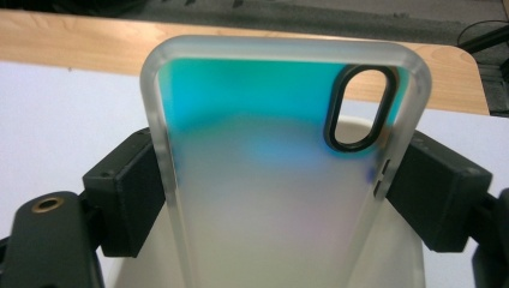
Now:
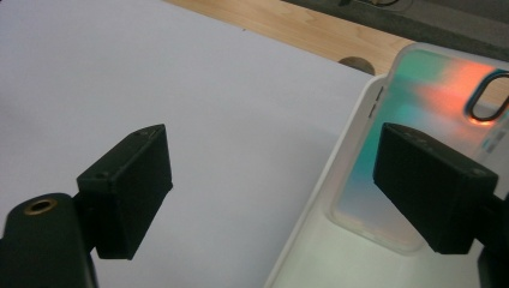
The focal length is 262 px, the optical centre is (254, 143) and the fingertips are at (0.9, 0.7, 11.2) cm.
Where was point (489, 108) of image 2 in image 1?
[358, 125]
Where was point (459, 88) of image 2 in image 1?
[303, 103]
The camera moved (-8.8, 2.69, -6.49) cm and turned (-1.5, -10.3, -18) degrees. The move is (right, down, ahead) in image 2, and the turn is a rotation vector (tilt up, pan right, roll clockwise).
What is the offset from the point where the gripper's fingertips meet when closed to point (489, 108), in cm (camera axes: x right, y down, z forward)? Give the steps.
Same point in image 1: (358, 125)
Lens distortion: small
Corrected for the turn = (358, 125) rotated by (1.5, 10.3, 18) degrees = (418, 160)
Parallax in x = 418 - 489 = -71 px
Pixels from centre = 418 - 254 = 164 px
Depth = (focal length * move right - pixels from centre * move ahead) / parallax = (262 * (-8.8) - 164 * (-6.49)) / (-71) = (-2305.6 - (-1064.36)) / (-71) = -1241.24 / (-71) = 17.5 cm
Right of the camera ≈ 15.9 cm
Down from the camera ≈ -2.4 cm
Offset = (right, down, depth) - fingertips = (15.9, -2.4, 17.5) - (0.9, 0.7, 11.2) = (15.0, -3.1, 6.3) cm
Between the fingers? no
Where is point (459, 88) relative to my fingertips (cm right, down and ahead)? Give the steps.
Same point in image 1: (303, 103)
Lens distortion: small
Corrected for the turn = (303, 103) rotated by (1.5, 10.3, 18) degrees = (365, 119)
Parallax in x = 365 - 459 = -94 px
Pixels from centre = 365 - 254 = 111 px
Depth = (focal length * move right - pixels from centre * move ahead) / parallax = (262 * (-8.8) - 111 * (-6.49)) / (-94) = (-2305.6 - (-720.39)) / (-94) = -1585.21 / (-94) = 16.9 cm
Right of the camera ≈ 13.4 cm
Down from the camera ≈ -3.6 cm
Offset = (right, down, depth) - fingertips = (13.4, -3.6, 16.9) - (0.9, 0.7, 11.2) = (12.5, -4.3, 5.7) cm
Between the fingers? no
